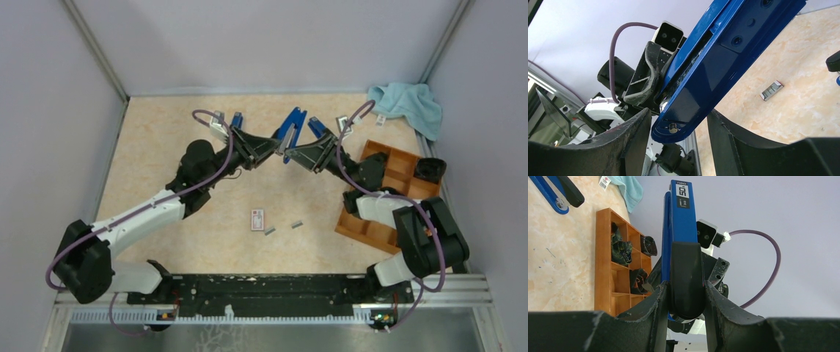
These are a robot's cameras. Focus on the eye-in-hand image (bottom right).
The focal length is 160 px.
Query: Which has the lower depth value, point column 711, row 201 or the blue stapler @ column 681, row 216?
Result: It's the blue stapler @ column 681, row 216.
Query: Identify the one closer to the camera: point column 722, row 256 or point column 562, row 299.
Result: Point column 562, row 299, it seems.
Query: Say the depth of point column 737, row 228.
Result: Estimated at 0.69 m.
